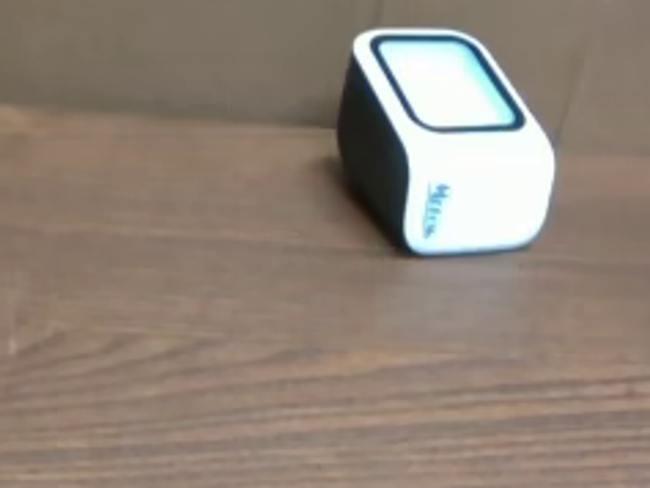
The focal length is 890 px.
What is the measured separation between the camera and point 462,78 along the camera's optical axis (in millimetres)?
527

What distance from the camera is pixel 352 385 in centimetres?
39.5

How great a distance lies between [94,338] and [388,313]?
0.145 metres

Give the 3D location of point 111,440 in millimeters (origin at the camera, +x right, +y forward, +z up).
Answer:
(-82, 336, -76)

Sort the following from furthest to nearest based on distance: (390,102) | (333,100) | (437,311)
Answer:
(333,100) > (390,102) > (437,311)

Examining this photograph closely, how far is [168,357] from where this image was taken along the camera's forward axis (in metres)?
0.385

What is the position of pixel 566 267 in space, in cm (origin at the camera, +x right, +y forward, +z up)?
(12.7, 52.0, -1.3)

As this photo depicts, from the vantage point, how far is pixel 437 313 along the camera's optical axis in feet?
1.501

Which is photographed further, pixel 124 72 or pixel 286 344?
pixel 124 72

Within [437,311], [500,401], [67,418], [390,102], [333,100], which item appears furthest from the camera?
[333,100]

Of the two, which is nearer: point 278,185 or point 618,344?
point 618,344

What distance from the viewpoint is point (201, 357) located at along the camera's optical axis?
0.390 metres

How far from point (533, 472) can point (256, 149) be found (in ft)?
0.964

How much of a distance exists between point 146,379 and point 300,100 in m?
0.310

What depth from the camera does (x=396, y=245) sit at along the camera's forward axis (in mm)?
508

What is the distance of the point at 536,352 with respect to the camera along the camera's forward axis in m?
0.445

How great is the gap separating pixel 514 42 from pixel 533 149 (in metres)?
0.160

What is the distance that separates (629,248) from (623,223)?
0.029m

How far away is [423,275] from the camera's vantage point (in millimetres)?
487

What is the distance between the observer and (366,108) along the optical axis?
51.7 centimetres

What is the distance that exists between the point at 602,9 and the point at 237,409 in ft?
1.347

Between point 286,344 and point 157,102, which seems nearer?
point 286,344

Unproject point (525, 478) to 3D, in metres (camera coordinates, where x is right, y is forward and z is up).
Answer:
(0.075, 0.368, -0.091)
